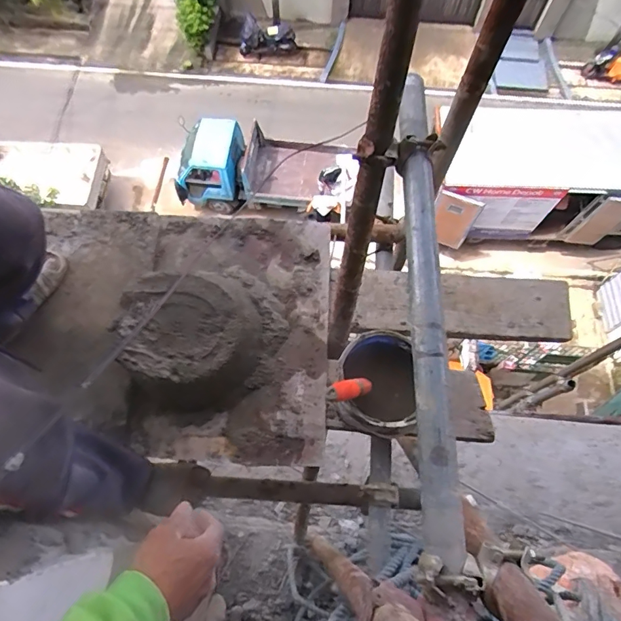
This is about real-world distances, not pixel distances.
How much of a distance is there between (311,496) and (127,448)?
411 mm

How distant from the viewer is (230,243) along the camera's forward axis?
3.680ft

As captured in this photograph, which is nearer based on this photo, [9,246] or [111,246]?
[9,246]

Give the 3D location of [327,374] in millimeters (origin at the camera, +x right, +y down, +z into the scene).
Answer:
(39, 143, 1019)

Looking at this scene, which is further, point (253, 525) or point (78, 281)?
point (253, 525)

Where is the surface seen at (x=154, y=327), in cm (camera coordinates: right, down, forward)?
(-31.6, 3.4, 92.4)

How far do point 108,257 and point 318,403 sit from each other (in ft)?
1.96

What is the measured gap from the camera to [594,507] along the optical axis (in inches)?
72.69

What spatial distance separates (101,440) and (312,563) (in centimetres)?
106.1

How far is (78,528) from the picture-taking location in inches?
30.11

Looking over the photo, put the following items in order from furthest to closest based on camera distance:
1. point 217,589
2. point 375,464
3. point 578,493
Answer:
point 578,493
point 217,589
point 375,464

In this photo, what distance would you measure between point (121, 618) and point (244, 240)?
0.88 m

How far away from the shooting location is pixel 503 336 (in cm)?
106.0

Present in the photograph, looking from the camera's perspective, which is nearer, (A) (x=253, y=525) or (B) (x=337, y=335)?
(B) (x=337, y=335)

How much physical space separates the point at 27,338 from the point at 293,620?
132.7cm

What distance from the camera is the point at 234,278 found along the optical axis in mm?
1058

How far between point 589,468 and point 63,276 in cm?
206.4

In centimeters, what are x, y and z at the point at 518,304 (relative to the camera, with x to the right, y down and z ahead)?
(50.6, -1.4, 110.8)

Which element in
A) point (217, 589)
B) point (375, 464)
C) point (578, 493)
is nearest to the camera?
point (375, 464)

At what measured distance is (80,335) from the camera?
38.29 inches

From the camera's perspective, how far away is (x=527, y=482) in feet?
6.08

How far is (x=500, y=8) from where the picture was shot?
66.0 cm

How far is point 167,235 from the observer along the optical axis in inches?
43.42
